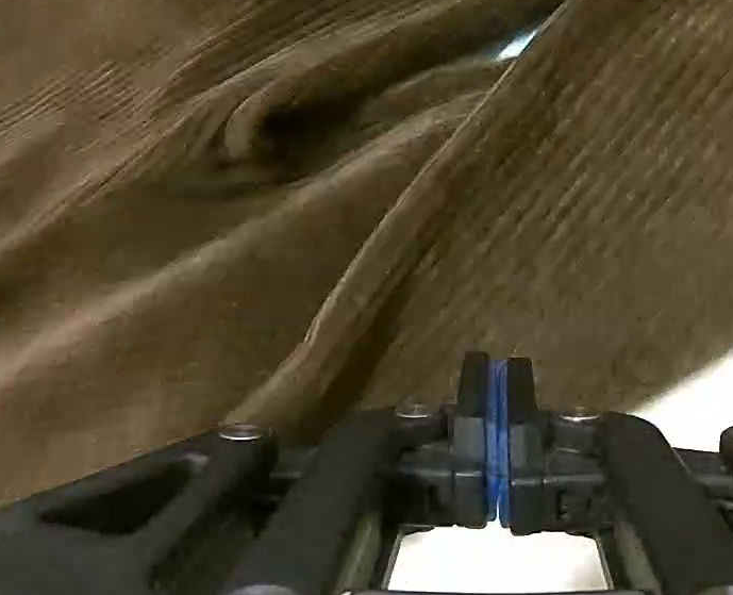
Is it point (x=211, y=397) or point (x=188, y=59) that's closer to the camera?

point (x=211, y=397)

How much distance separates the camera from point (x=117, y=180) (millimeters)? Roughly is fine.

277

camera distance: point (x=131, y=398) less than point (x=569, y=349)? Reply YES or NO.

NO

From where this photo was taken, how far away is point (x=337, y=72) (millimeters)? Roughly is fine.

274

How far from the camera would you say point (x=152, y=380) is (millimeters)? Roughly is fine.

252

